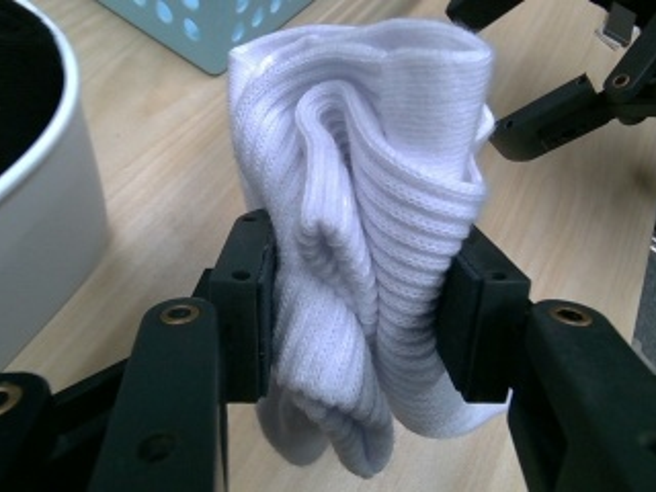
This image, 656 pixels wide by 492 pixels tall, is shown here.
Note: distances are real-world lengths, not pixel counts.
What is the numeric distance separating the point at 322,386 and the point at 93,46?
20.0cm

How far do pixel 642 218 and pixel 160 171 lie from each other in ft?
0.82

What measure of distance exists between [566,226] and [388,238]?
0.591 ft

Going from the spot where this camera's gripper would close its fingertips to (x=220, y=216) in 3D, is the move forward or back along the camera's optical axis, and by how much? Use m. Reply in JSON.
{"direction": "forward", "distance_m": 0.071}

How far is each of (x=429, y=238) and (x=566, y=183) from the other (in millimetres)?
196

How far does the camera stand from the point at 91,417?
0.219ft

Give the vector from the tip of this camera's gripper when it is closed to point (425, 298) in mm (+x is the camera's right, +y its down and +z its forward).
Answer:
(12, 9, -22)

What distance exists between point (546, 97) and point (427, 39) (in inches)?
4.16

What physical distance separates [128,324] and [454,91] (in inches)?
5.19

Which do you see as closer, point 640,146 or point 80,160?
point 80,160

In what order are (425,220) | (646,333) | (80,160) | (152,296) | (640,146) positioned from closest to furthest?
(425,220) → (80,160) → (152,296) → (640,146) → (646,333)

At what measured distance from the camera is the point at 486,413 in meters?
0.11

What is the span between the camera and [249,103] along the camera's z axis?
0.302 ft

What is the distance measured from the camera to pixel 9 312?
0.12 metres

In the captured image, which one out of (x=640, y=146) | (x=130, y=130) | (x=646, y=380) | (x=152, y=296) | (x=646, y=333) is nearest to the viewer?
(x=646, y=380)

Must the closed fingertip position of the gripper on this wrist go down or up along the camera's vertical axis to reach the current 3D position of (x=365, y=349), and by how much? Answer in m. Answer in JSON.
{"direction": "down", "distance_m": 0.020}

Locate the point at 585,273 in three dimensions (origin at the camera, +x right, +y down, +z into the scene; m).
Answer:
(0.125, 0.013, 0.218)

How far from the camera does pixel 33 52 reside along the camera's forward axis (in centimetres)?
9.8

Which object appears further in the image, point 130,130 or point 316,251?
point 130,130

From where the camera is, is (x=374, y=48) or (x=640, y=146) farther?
(x=640, y=146)

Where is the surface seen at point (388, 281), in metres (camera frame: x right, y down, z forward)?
(0.012, 0.007, 0.090)

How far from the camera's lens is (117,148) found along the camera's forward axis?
184mm

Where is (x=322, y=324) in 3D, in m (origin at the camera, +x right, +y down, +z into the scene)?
(-0.001, 0.016, 0.092)

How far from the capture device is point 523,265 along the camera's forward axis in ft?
0.69

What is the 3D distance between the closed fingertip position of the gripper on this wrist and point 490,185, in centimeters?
14.3

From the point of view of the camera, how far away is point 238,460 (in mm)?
145

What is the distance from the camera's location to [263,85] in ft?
0.30
